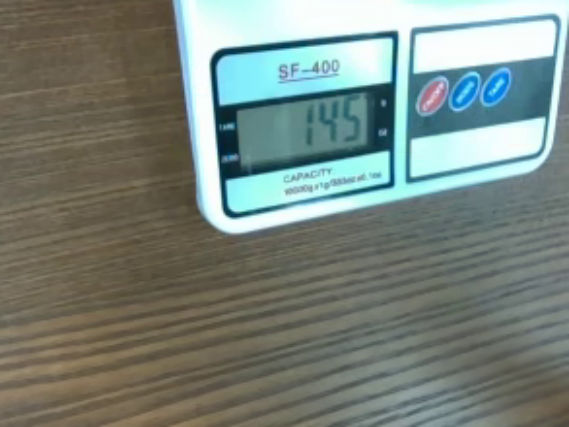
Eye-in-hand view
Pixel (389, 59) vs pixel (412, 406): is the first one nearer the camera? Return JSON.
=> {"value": true}
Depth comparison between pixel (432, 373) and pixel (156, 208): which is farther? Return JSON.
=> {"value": "pixel (432, 373)"}
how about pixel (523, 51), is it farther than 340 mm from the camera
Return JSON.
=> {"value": false}
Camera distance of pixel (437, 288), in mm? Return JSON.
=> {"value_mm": 276}
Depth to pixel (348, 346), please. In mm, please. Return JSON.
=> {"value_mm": 263}
